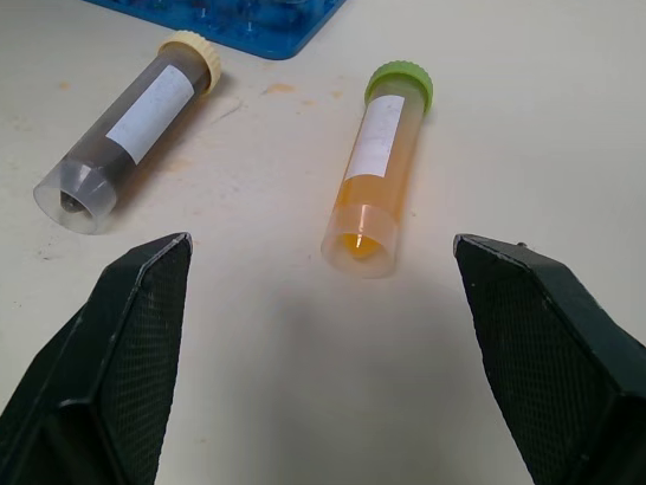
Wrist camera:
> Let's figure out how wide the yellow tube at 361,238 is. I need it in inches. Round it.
1 inch
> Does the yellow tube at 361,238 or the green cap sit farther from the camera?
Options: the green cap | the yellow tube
the green cap
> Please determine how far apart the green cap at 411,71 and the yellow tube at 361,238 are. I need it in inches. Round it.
4 inches
